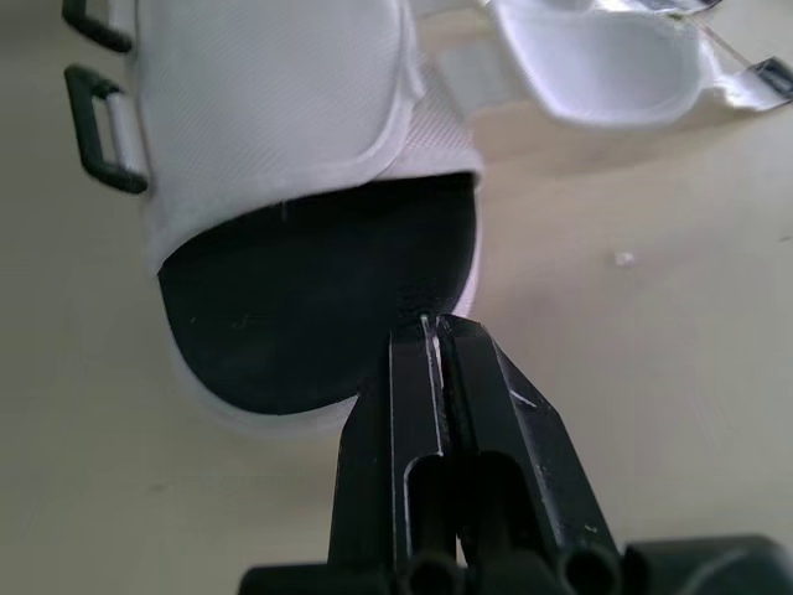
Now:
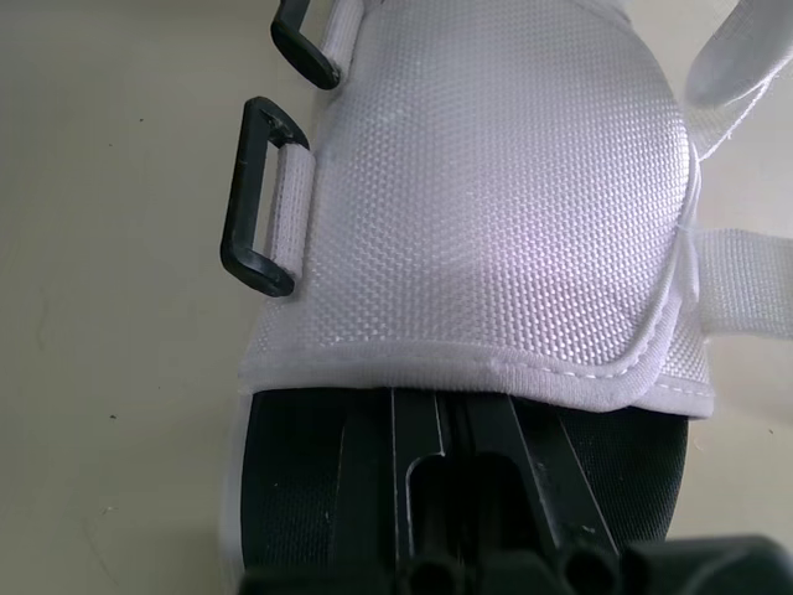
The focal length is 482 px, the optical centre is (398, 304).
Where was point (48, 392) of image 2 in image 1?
[22, 347]
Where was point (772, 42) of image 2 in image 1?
out of view
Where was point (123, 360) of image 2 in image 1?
[70, 310]
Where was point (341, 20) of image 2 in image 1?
out of view
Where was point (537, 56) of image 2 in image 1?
out of view
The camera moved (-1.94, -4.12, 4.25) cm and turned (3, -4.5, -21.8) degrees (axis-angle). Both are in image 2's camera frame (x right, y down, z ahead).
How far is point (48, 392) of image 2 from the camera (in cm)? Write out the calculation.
In image 1: (22, 347)
Lens distortion: small
With the camera's turn undone = (22, 347) rotated by (-3, 4.5, 21.8) degrees = (85, 241)
Parallax in y = 241 − 392 = -151 px
Pixels from centre = 241 − 304 = -63 px
Depth = (focal length × move down − pixels from centre × move ahead) ÷ parallax = (482 × (-4.12) − (-63) × 4.25) ÷ (-151) = (-1985.84 − (-267.75)) ÷ (-151) = -1718.09 ÷ (-151) = 11.4 cm
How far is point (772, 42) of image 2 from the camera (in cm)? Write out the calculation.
In image 1: out of view, so can't triangulate
Estimated depth ≈ 9.9 cm
